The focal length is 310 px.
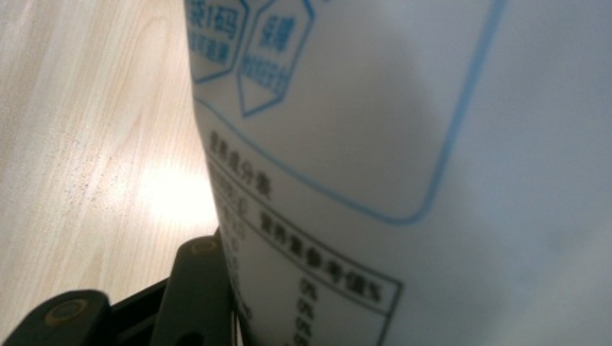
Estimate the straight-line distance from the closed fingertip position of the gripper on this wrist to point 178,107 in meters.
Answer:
0.18

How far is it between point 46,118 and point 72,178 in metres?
0.03

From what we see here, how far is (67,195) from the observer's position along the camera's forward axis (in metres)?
0.15

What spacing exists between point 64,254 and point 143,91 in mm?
105

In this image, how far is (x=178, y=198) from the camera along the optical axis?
0.26m

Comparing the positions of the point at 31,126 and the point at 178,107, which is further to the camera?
the point at 178,107

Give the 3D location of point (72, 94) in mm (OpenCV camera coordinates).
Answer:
(-108, -37, 145)

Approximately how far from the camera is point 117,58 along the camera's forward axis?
0.17m

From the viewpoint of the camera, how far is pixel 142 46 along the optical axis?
19.4cm

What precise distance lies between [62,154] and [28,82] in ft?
0.11

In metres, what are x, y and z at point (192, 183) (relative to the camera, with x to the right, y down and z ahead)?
(-0.104, 0.010, 0.289)

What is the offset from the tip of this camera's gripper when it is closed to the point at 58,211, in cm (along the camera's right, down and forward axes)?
(-12.2, 1.1, 3.0)

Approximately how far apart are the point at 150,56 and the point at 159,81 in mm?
18

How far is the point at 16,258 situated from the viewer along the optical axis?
0.12 m

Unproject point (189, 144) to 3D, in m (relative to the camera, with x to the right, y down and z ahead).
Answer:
(-0.101, -0.025, 0.274)

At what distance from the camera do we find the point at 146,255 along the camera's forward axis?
0.22m

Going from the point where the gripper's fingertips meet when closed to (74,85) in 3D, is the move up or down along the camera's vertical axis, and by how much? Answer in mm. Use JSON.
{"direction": "up", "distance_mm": 47}

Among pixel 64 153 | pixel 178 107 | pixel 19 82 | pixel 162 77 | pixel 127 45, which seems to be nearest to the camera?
pixel 19 82

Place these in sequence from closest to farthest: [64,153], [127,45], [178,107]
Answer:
[64,153] → [127,45] → [178,107]

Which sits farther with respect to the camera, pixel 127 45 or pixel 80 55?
pixel 127 45

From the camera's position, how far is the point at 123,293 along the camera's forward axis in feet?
0.65

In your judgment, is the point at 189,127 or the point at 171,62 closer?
the point at 171,62

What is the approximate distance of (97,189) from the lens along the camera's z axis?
166 millimetres

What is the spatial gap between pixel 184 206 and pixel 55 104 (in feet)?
0.50

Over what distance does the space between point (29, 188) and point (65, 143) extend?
0.083ft

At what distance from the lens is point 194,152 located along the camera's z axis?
0.28m
